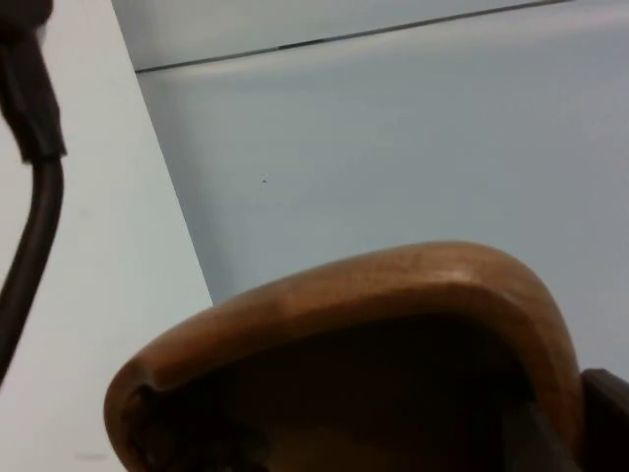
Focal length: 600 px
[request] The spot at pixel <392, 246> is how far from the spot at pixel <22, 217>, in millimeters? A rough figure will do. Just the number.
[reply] 291
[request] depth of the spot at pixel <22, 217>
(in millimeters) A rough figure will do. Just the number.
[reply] 402
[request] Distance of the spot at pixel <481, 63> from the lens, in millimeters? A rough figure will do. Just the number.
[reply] 424
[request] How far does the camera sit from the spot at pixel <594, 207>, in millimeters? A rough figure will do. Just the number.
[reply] 443
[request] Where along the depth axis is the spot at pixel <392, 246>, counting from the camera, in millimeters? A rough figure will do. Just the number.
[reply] 524
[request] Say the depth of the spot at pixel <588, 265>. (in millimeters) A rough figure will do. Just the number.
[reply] 466
